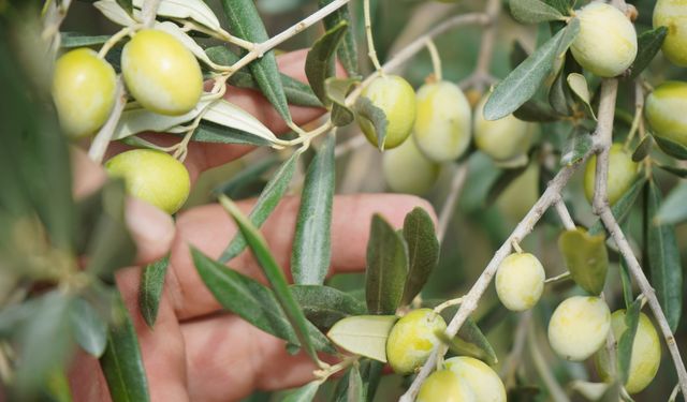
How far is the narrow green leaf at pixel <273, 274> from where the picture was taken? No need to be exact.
~13 inches

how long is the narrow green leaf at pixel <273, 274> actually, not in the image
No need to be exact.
~2 inches

